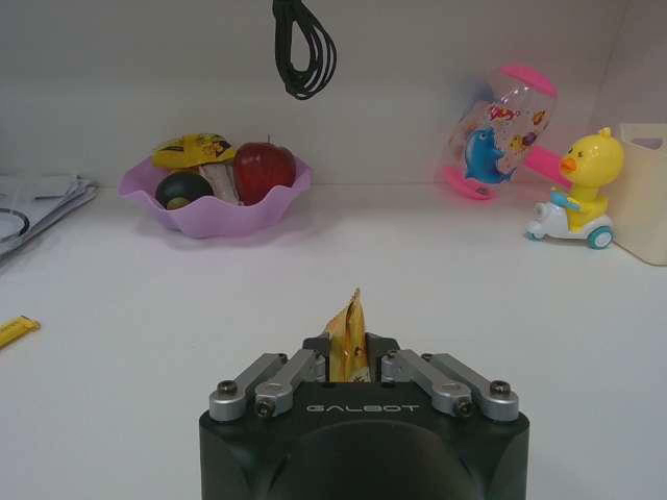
Distance of the scooter at (575, 189) relative to the pink fish toy at (500, 132)?
[a] 22 cm
[b] 42 cm
[c] 12 cm
c
Distance of the spot at pixel (167, 16) relative to the spot at pixel (414, 121)?
[a] 13 cm
[b] 21 cm
[c] 56 cm
[d] 35 cm
d
Distance of the spot at pixel (348, 215) relative to the spot at pixel (172, 314)?
[a] 14 cm
[b] 26 cm
b
